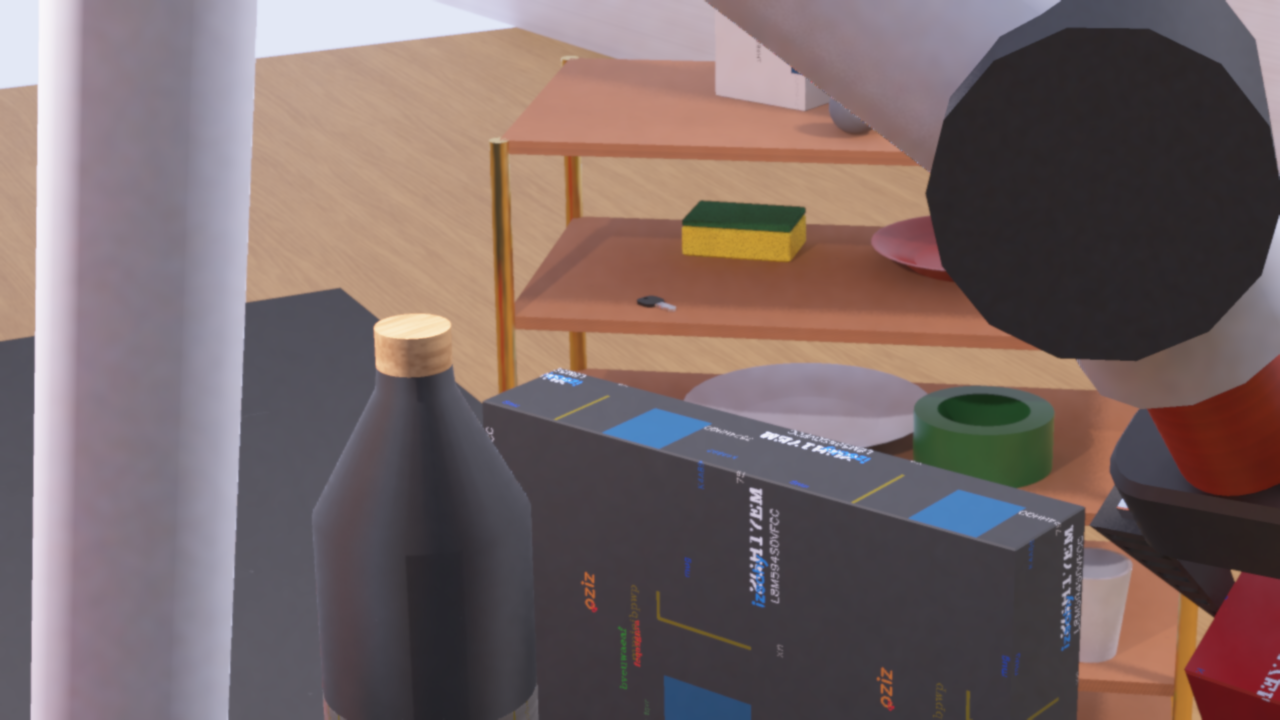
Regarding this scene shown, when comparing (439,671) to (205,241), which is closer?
(205,241)

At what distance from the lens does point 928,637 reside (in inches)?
45.87

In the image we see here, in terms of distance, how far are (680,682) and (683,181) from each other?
338.7 centimetres

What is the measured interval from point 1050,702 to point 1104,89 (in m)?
0.540

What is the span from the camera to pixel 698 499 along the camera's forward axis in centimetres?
123.0

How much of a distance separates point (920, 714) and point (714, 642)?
0.115 m

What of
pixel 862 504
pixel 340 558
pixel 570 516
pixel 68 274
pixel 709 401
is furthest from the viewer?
pixel 709 401

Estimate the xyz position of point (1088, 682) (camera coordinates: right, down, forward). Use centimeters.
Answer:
(36.0, 25.9, 213.4)

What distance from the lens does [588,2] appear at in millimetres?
5555

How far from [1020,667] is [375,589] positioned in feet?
0.960

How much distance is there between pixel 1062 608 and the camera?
116.7 centimetres

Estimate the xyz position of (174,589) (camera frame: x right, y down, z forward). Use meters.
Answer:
(-0.160, 0.079, 0.915)

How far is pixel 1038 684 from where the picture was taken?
1.163 metres

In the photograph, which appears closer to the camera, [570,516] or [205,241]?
[205,241]

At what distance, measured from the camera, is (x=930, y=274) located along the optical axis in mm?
2176

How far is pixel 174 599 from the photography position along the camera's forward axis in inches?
36.09

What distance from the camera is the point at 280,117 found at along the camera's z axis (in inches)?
200.71

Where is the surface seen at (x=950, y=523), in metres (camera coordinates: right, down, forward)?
(0.134, 0.071, 1.149)

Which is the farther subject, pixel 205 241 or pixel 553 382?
pixel 553 382

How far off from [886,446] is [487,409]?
0.967 metres

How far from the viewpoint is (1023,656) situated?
45.16 inches

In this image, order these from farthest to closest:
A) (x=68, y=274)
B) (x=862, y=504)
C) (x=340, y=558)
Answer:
1. (x=862, y=504)
2. (x=340, y=558)
3. (x=68, y=274)

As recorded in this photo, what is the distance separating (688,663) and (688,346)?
2552mm
